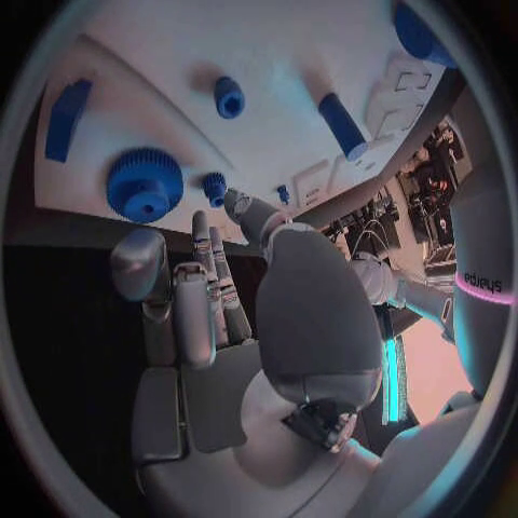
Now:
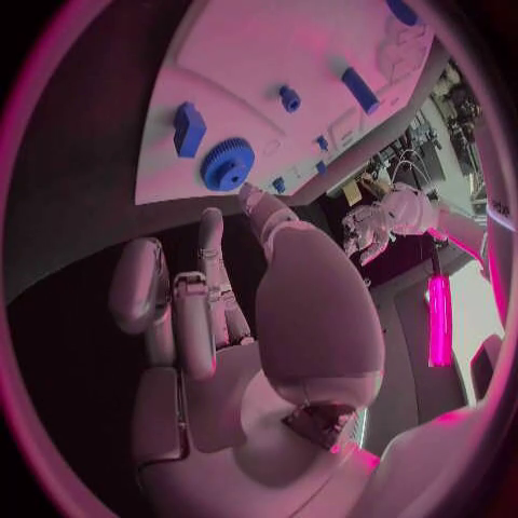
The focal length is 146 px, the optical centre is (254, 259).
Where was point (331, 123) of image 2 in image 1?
[297, 174]
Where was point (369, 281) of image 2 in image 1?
hidden
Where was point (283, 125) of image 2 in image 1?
[228, 151]
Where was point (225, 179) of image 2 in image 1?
[131, 204]
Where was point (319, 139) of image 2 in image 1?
[280, 189]
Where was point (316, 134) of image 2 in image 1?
[277, 181]
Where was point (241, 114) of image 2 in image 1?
[160, 114]
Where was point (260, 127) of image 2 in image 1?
[193, 144]
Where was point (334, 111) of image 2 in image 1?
[301, 156]
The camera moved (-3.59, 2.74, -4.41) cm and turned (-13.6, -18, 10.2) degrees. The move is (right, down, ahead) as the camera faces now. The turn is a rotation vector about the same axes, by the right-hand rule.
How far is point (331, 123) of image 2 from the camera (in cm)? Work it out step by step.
In image 1: (297, 174)
Lens distortion: too large to triangulate
Depth ≈ 16.6 cm
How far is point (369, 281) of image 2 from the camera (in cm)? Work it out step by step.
In image 1: hidden, so can't triangulate
Depth ≈ 248.1 cm
